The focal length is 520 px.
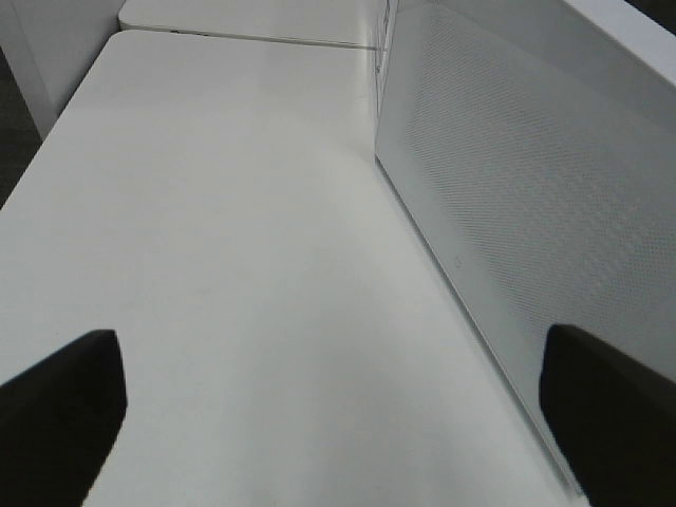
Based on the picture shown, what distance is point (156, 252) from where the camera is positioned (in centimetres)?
44.7

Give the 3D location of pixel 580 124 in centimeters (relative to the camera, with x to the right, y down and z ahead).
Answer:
(12.1, -5.2, 25.9)

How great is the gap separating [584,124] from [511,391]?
20.9 centimetres

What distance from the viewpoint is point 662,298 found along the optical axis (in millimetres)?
234

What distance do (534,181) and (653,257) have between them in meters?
0.084

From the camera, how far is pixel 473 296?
1.350 feet

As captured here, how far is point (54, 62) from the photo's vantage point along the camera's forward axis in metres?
0.559

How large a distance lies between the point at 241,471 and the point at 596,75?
302mm

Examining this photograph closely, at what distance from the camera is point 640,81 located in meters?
0.219

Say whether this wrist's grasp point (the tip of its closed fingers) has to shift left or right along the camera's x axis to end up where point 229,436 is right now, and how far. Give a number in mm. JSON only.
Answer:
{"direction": "left", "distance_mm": 71}

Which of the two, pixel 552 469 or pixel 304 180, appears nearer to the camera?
pixel 552 469

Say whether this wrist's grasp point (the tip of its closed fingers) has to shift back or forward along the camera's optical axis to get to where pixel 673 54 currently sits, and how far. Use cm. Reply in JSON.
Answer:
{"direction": "forward", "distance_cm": 9.7}

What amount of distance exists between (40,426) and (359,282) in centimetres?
35.5

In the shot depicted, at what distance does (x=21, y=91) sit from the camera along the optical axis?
1.801ft

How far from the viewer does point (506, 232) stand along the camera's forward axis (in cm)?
34.2

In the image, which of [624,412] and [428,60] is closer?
[624,412]

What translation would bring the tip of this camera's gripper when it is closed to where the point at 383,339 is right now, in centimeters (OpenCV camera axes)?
(3.7, 5.3, 28.2)

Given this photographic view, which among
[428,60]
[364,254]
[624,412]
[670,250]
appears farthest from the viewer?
[364,254]

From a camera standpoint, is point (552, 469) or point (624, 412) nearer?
point (624, 412)

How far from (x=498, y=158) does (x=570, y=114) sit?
0.237 ft

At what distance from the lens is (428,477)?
1.109ft

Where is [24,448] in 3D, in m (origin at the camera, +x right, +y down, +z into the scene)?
(-0.050, 0.035, 0.084)

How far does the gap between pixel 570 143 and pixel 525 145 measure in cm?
3.8

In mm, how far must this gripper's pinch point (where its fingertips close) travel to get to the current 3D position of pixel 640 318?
193

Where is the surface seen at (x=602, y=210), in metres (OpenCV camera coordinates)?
(0.131, -0.010, 0.257)

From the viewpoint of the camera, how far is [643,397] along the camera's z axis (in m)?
0.087

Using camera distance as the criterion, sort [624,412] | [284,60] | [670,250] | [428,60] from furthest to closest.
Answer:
[284,60] > [428,60] > [670,250] > [624,412]
